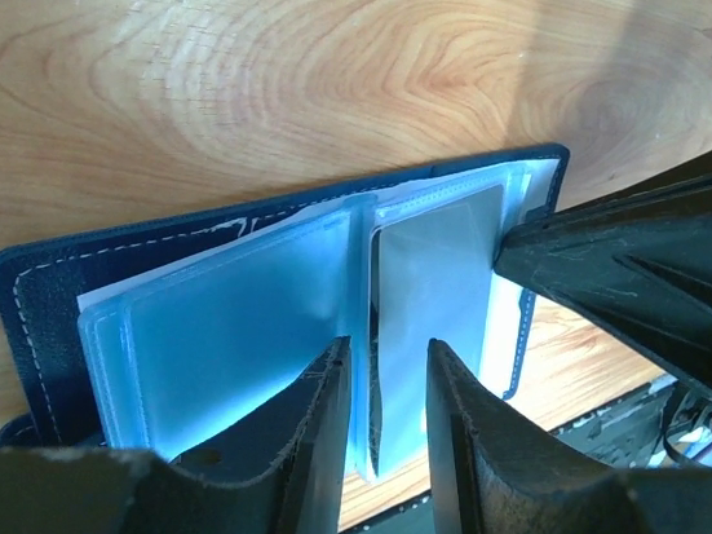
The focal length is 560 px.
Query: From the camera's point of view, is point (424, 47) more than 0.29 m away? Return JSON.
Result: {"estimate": false}
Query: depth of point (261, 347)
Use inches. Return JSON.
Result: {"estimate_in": 5.2}
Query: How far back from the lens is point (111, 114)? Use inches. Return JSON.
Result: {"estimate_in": 4.0}
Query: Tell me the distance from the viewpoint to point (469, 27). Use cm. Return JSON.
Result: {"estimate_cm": 13.6}
